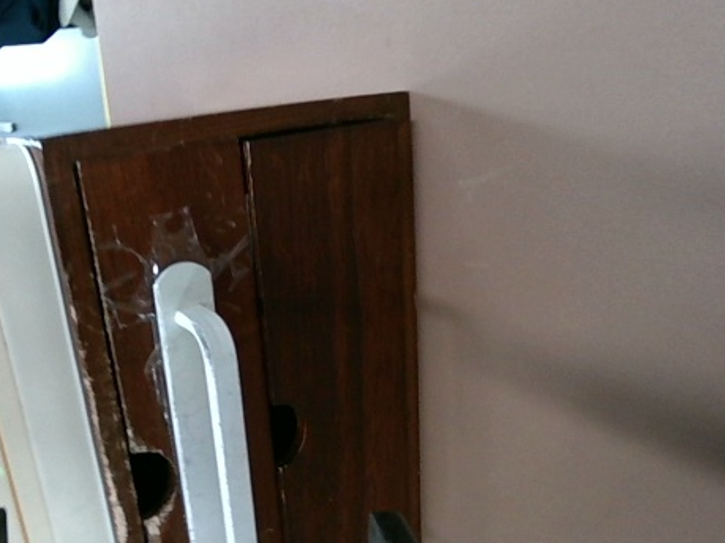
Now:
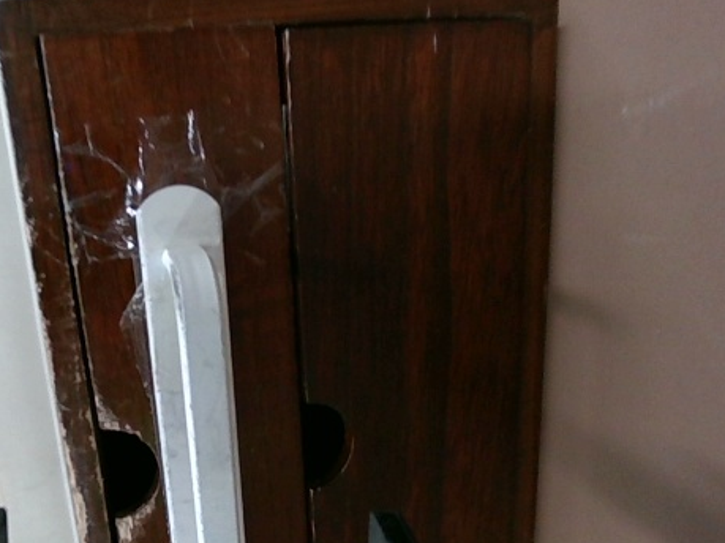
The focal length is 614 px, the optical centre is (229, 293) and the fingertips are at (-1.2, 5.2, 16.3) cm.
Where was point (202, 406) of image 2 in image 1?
[227, 423]
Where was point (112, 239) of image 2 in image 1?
[136, 308]
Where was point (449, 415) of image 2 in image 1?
[364, 396]
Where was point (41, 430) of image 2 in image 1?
[83, 463]
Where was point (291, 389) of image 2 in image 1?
[262, 396]
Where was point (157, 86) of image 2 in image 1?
[161, 191]
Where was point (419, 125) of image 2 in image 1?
[334, 198]
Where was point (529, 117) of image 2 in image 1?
[399, 183]
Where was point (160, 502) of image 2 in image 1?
[178, 500]
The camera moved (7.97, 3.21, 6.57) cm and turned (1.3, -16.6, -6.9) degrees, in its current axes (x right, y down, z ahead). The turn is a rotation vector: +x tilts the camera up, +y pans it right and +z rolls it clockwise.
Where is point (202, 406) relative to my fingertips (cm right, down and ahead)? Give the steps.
Match in image 1: (227, 423)
Lens distortion: small
Corrected for the turn = (227, 423) rotated by (-1.3, 16.6, 6.9) degrees = (392, 453)
Shift in x = 392 - 202 = 190 px
Pixels from centre = 392 - 229 = 163 px
Depth = (focal length * move right - pixels from centre * move ahead) / shift = (614 * 7.97 - 163 * 6.57) / 190 = (4893.58 - 1070.91) / 190 = 3822.67 / 190 = 20.1 cm
Right of the camera = (x - centre x) * depth / focal length = (202 - 229) * 20.1 / 614 = -0.9 cm
Down from the camera = (y - centre y) * depth / focal length = (406 - 293) * 20.1 / 614 = 3.7 cm
Offset = (right, down, depth) - fingertips = (-0.9, 3.7, 20.1) - (-1.2, 5.2, 16.3) = (0.3, -1.5, 3.8) cm
Would the fingertips close on that exact spot? no
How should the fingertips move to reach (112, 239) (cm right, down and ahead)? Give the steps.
Match in image 1: (136, 308)
Lens distortion: small
Corrected for the turn = (136, 308) rotated by (-1.3, 16.6, 6.9) degrees = (313, 321)
Shift in x = 313 - 112 = 201 px
Pixels from centre = 313 - 229 = 84 px
Depth = (focal length * move right - pixels from centre * move ahead) / shift = (614 * 7.97 - 84 * 6.57) / 201 = (4893.58 - 551.88) / 201 = 4341.7 / 201 = 21.6 cm
Right of the camera = (x - centre x) * depth / focal length = (112 - 229) * 21.6 / 614 = -4.1 cm
Down from the camera = (y - centre y) * depth / focal length = (239 - 293) * 21.6 / 614 = -1.9 cm
Offset = (right, down, depth) - fingertips = (-4.1, -1.9, 21.6) - (-1.2, 5.2, 16.3) = (-2.9, -7.1, 5.3) cm
Would the fingertips close on that exact spot? no
